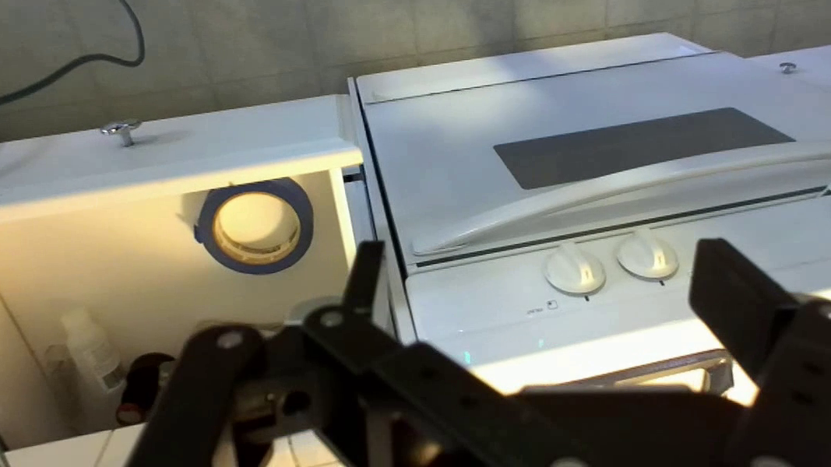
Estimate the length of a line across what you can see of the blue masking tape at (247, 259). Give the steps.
Actual size: about 11.0 cm
Edges: (195, 239), (312, 219)
Apparent size = sqrt((312 - 195)^2 + (239 - 219)^2) = 119 px
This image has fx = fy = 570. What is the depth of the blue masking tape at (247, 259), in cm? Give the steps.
Distance from the camera = focal length * actual size / apparent size = 570 * 11.0 / 119 = 52.7 cm
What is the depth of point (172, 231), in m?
0.56
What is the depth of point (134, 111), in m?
1.24
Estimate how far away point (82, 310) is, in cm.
57.3
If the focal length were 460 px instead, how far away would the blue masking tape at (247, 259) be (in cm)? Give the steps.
Distance from the camera = focal length * actual size / apparent size = 460 * 11.0 / 119 = 42.5 cm
